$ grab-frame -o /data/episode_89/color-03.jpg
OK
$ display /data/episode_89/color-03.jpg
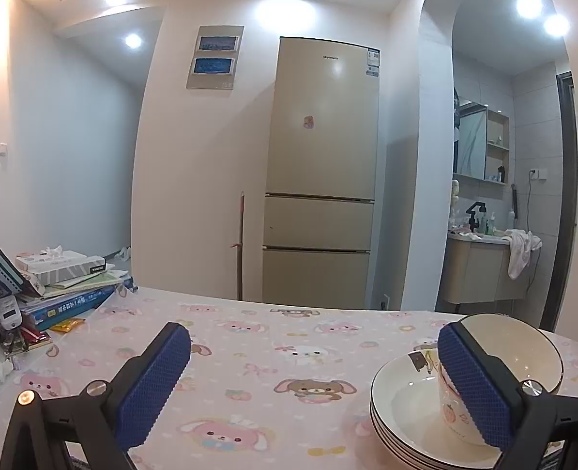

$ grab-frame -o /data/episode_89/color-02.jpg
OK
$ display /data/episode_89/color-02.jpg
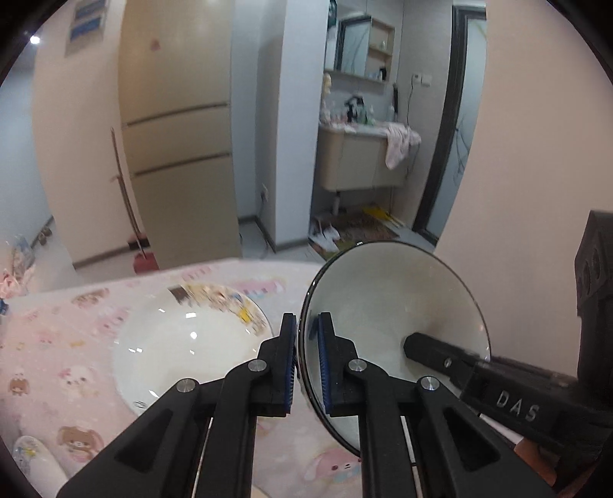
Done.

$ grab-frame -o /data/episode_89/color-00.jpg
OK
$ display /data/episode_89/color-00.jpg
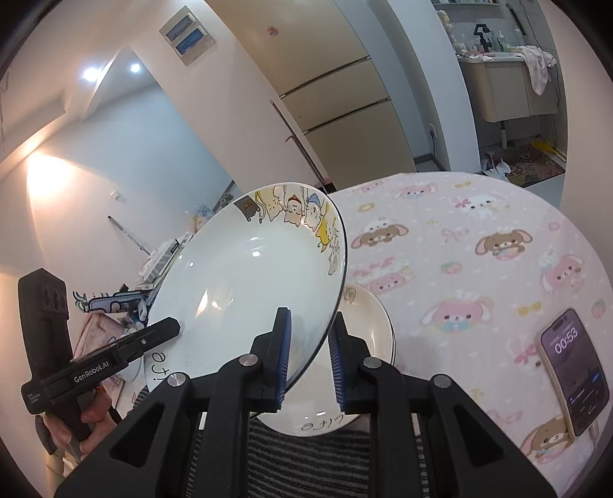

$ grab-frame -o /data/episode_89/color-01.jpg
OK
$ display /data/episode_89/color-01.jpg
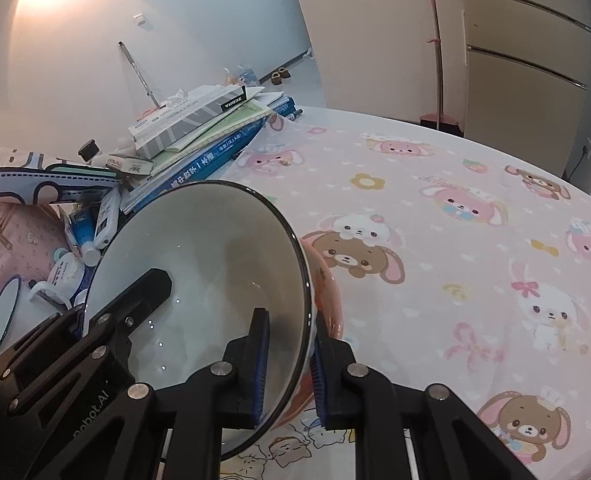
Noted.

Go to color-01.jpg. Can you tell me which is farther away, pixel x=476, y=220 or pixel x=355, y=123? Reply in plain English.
Pixel x=355, y=123, it's more distant.
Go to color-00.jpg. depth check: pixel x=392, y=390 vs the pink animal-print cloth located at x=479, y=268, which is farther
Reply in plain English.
The pink animal-print cloth located at x=479, y=268 is farther.
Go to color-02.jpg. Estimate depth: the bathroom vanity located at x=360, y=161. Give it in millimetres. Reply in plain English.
About 1400 millimetres from the camera.
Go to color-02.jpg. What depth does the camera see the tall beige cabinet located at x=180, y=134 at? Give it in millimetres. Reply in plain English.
825 millimetres or so.
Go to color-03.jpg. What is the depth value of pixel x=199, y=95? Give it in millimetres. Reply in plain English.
It's roughly 1734 millimetres from the lens.
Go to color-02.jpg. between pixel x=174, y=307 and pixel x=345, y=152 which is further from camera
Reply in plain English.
My answer is pixel x=345, y=152.
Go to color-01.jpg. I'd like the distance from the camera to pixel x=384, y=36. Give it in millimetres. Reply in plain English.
Close to 1098 millimetres.
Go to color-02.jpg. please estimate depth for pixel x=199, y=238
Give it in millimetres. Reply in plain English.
Close to 1179 millimetres.
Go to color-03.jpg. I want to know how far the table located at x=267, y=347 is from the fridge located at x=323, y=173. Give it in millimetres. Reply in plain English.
That's roughly 1044 millimetres.
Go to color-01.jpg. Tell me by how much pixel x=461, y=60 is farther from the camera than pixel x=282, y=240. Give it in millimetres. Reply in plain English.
Around 742 millimetres deeper.
